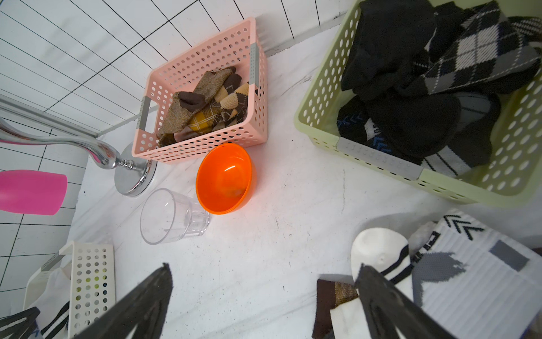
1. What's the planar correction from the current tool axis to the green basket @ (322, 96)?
8.4 cm right, 5.3 cm up
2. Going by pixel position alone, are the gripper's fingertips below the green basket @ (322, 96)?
yes
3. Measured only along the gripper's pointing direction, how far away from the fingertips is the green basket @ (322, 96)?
22.9 cm
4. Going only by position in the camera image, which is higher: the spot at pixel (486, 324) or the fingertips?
the fingertips
